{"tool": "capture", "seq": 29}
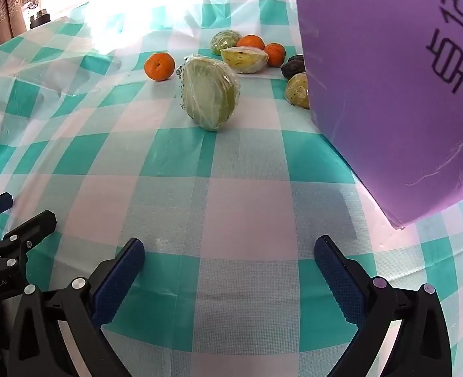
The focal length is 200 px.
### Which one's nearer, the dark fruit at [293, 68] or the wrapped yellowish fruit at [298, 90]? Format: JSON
{"answer": "wrapped yellowish fruit"}

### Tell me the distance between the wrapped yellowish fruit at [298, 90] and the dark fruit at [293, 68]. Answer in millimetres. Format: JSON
{"answer_mm": 58}

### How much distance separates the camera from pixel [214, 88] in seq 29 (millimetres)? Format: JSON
{"answer_mm": 136}

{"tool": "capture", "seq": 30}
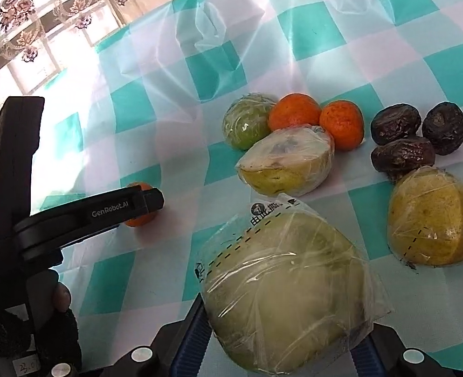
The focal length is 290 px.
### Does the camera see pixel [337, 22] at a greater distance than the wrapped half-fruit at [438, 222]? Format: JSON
{"answer": true}

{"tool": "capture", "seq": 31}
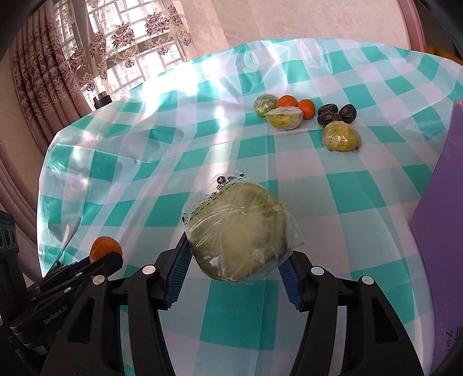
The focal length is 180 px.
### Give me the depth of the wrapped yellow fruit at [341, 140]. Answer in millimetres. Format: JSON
{"answer_mm": 191}

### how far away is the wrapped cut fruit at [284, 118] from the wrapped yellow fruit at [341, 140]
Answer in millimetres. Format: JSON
{"answer_mm": 95}

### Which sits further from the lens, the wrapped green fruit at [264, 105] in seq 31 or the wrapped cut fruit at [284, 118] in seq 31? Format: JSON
{"answer": "wrapped green fruit"}

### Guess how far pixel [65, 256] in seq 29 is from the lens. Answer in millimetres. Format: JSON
{"answer_mm": 105}

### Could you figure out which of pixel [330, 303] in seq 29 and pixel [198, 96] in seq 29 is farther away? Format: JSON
{"answer": "pixel [198, 96] in seq 29"}

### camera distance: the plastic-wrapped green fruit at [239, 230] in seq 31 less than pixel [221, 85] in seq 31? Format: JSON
{"answer": true}

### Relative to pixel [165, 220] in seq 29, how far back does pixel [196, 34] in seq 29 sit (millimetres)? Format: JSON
{"answer_mm": 173}

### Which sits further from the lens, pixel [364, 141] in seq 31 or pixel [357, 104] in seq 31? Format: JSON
{"answer": "pixel [357, 104] in seq 31"}

